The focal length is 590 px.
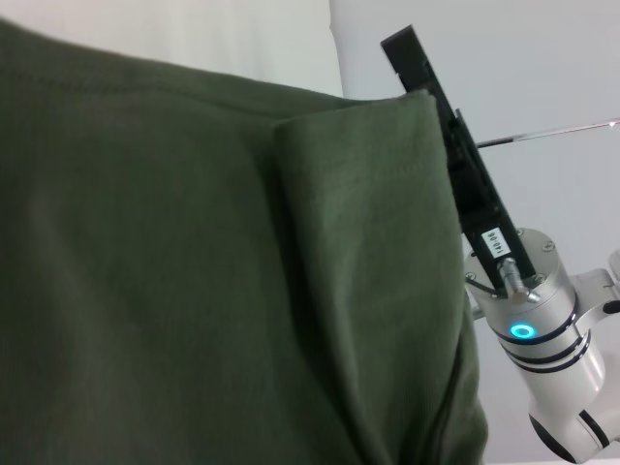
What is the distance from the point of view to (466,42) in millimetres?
667

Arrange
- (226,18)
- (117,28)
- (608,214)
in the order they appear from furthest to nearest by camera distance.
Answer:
(608,214)
(226,18)
(117,28)

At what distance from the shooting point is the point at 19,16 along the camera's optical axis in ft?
0.617

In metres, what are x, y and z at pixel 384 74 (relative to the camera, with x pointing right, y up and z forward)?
(0.095, 0.190, 0.694)

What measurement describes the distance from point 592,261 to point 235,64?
45.4 centimetres

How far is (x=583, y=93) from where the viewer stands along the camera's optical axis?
63.3 centimetres

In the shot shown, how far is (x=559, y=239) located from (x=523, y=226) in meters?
0.039

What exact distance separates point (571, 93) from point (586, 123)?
3.6 cm

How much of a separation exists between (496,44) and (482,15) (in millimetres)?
36

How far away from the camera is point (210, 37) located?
33.9 centimetres

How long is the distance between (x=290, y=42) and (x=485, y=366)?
417mm

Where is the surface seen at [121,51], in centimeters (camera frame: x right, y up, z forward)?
(-7.4, 7.5, 24.4)

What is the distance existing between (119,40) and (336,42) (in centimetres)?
50.5

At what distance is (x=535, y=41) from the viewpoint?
646 millimetres

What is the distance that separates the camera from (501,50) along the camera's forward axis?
657 millimetres

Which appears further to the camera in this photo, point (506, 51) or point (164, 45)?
point (506, 51)

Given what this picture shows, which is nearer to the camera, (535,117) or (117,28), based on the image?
(117,28)

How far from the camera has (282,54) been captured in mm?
480

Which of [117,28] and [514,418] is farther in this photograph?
[514,418]

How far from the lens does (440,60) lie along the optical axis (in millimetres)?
676

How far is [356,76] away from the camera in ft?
2.314

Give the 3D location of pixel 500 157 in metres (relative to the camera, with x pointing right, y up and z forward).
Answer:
(0.218, 0.087, 0.656)

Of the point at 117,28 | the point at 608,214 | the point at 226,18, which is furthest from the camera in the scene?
the point at 608,214
